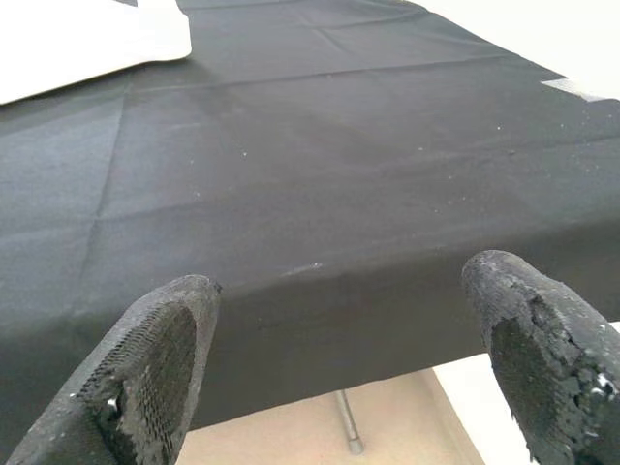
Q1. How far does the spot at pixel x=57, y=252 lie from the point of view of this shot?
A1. 21.6 cm

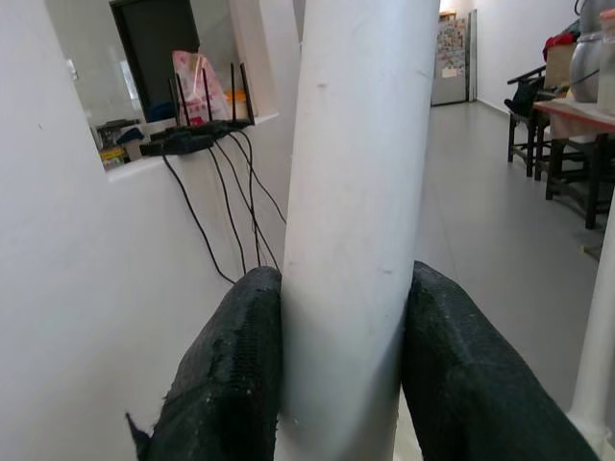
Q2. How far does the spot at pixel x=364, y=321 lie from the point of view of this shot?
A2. 7.5 cm

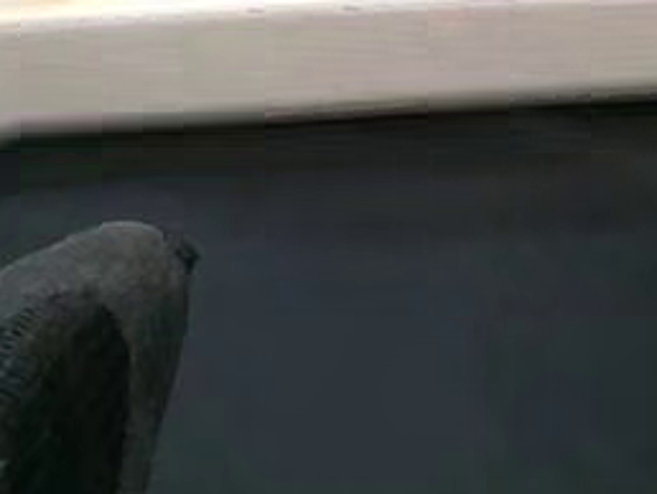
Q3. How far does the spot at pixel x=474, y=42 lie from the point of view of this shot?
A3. 25.2 cm

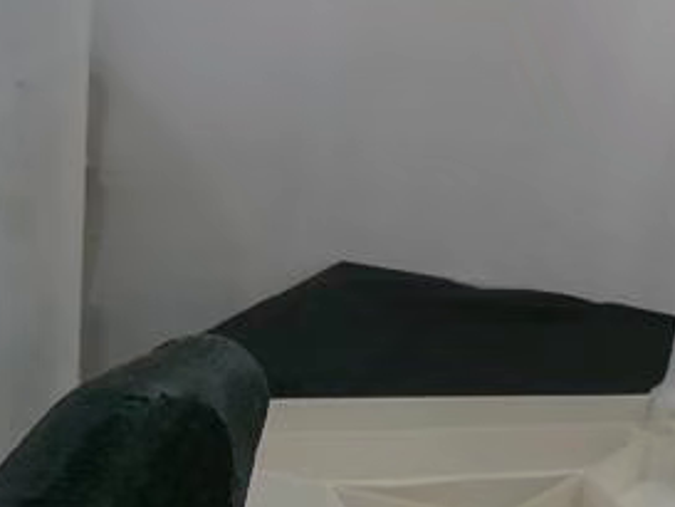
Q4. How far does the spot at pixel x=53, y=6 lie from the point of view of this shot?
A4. 29.9 cm

